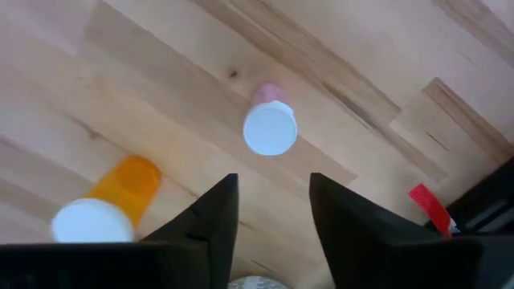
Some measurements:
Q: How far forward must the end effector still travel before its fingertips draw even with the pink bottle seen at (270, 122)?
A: 2.4 cm
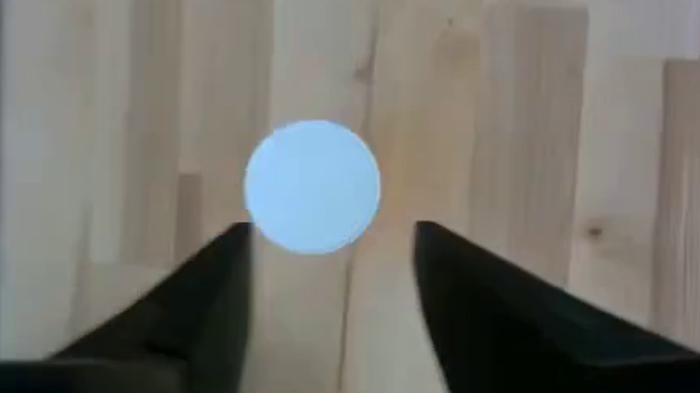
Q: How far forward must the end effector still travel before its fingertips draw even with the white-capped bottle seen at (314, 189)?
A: 6.0 cm
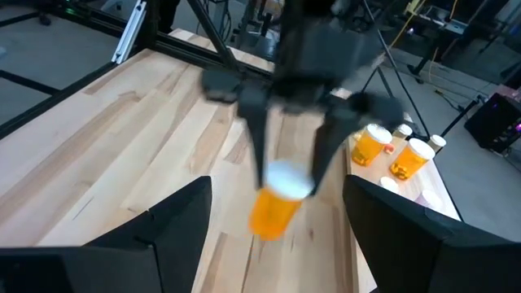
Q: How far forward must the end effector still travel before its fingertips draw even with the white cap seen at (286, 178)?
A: 11.0 cm
